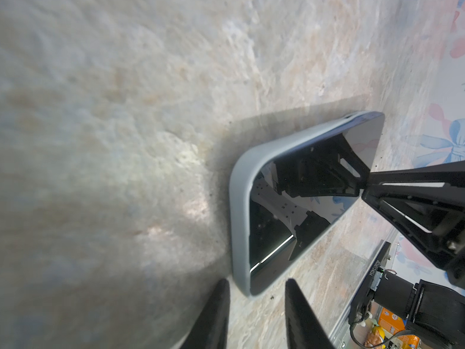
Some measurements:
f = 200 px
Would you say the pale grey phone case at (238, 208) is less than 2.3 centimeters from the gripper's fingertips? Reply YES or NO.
NO

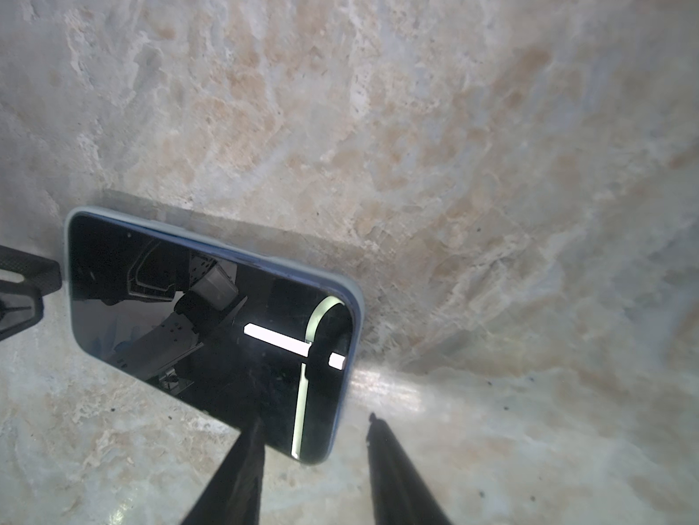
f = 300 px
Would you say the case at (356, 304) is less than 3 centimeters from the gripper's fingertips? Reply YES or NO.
NO

